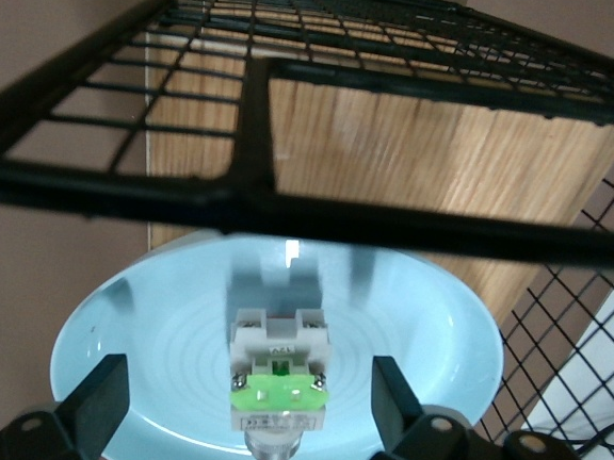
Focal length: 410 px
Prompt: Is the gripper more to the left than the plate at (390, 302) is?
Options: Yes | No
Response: Yes

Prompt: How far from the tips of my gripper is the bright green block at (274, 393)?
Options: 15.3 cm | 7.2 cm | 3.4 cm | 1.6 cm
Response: 1.6 cm

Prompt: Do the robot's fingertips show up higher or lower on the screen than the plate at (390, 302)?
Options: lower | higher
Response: lower

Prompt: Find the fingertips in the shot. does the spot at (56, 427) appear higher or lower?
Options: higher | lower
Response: lower

